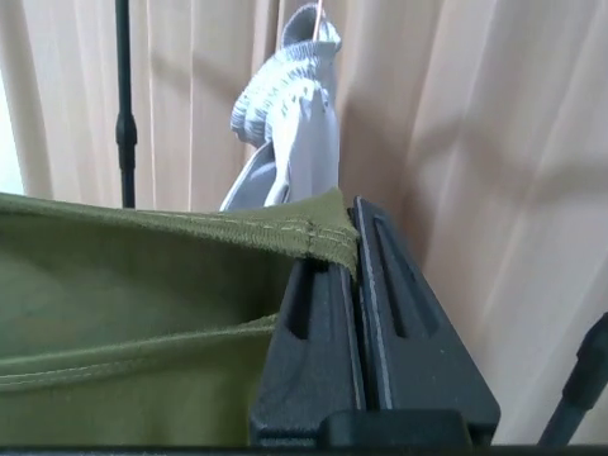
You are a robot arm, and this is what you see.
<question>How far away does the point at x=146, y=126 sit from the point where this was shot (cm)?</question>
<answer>around 97.2 centimetres</answer>
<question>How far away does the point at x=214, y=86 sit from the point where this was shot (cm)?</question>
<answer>around 80.2 centimetres</answer>
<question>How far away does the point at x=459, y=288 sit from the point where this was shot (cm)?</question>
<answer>around 71.6 centimetres</answer>
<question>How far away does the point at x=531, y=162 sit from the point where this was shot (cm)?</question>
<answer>around 57.9 centimetres</answer>
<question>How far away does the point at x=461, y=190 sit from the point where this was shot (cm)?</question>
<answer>around 67.1 centimetres</answer>
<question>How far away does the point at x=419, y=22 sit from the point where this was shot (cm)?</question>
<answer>around 60.1 centimetres</answer>
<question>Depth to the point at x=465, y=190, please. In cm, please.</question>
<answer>around 66.7 centimetres</answer>
